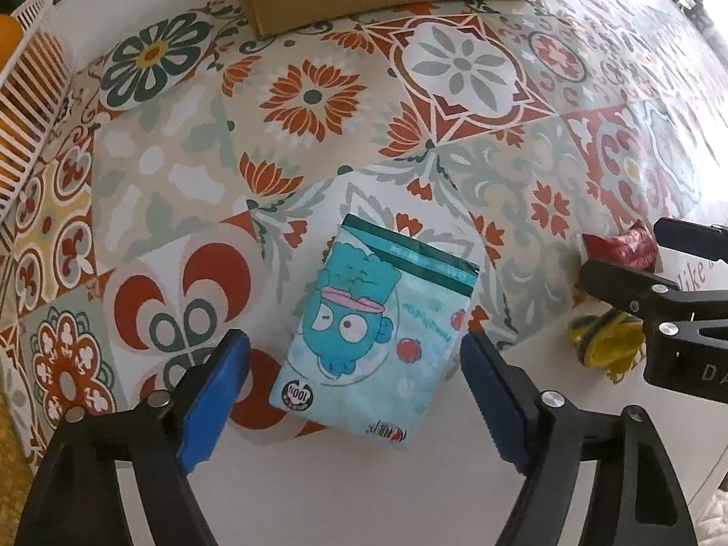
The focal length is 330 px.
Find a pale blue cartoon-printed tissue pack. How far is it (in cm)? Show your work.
Pixel: (384, 317)
Opposite edges: (304, 307), (447, 363)
Size in the image = √((447 - 304)² + (363 - 307)²) = 154 px
Actual size ≈ 5.1 cm
Depth = focal length × actual size / size in the image = 330 × 5.1 / 154 = 10.9 cm
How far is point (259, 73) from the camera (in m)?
0.16
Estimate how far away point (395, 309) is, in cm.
10.4
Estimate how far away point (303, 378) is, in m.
0.10
